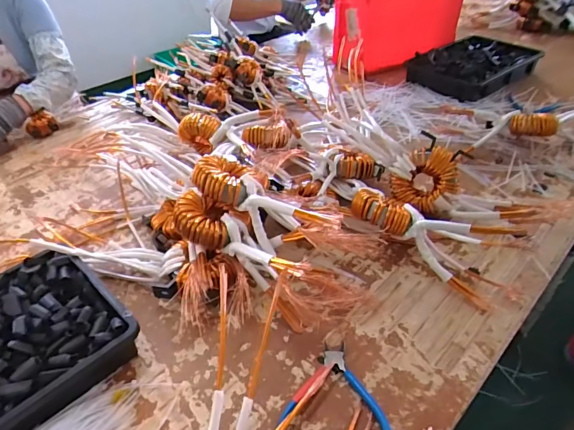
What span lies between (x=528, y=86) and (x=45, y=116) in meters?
1.316

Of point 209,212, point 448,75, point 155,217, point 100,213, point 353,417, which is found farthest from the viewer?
point 448,75

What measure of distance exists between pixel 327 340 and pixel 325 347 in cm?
1.3

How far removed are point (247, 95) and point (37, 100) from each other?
537 millimetres

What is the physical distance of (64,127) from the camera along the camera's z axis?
41.68 inches

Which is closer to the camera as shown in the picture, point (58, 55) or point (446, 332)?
point (446, 332)

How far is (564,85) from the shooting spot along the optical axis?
42.99 inches

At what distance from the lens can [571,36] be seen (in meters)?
1.365

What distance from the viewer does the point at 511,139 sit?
88.4 cm

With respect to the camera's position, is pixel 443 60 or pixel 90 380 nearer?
pixel 90 380

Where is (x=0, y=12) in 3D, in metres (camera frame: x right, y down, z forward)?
(-0.752, -0.532, 1.038)

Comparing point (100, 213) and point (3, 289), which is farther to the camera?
point (100, 213)

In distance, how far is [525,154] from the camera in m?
0.846

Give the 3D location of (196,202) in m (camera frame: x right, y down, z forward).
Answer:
(-0.140, -0.019, 0.612)

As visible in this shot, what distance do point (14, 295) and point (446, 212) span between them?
682 millimetres

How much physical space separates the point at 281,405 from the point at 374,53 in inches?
41.19

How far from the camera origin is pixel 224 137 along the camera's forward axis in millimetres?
768

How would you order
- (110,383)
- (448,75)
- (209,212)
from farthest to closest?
(448,75)
(209,212)
(110,383)

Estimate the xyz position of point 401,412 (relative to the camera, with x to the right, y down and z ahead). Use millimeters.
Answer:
(134, 232, 464)

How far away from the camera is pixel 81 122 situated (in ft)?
3.542

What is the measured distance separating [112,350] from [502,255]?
23.23 inches

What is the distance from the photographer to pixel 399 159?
2.301ft

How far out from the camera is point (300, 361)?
1.719 ft
